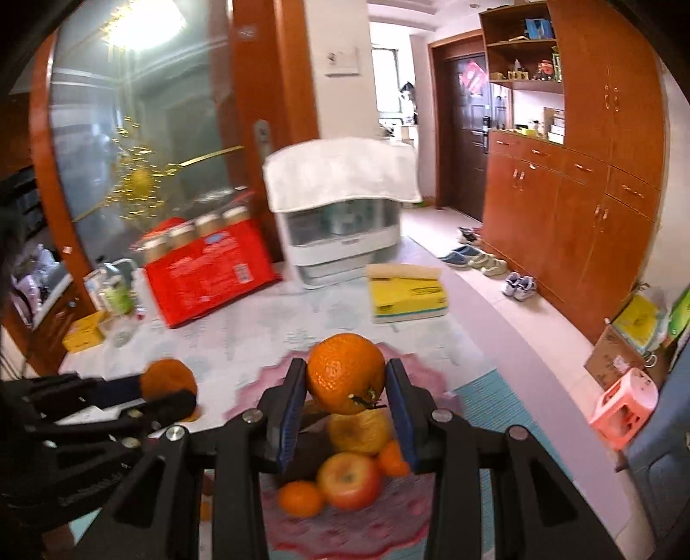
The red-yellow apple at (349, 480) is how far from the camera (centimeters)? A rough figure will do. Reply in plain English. I'd estimate 21cm.
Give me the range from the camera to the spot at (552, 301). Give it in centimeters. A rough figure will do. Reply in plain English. Depth: 141cm.
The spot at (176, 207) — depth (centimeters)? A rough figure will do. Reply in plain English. It's about 56cm away.
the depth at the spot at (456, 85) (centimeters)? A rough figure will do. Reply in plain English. Roughly 203cm.
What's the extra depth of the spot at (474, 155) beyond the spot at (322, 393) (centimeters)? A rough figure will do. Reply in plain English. 221cm more distance.
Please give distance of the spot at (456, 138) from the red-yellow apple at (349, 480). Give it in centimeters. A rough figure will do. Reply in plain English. Straight line: 331cm.
